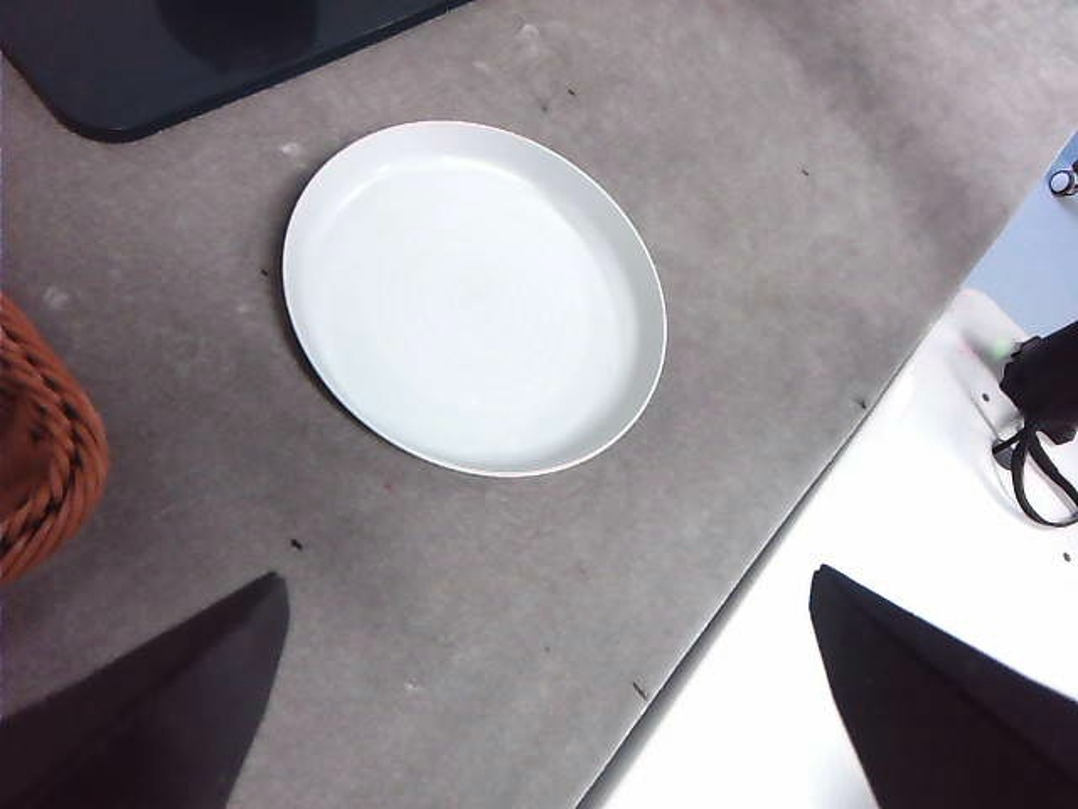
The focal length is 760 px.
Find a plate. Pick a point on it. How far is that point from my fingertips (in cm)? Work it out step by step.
Where the fingertips would meet: at (558, 589), depth ~ 12.3 cm
Plate: at (362, 203), depth ~ 36.6 cm
Forward = object depth - fingertip depth = 36.6 - 12.3 = 24.3 cm
Right of the fingertips ~ -9.1 cm
Down from the fingertips ~ -12.6 cm
Straight-line distance = sqrt(forward**2 + right**2 + down**2) = sqrt(24.3**2 + (-9.1)**2 + (-12.6)**2) = 28.8 cm
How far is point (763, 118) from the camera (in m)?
0.510
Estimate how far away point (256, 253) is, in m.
0.343
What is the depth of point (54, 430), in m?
0.230
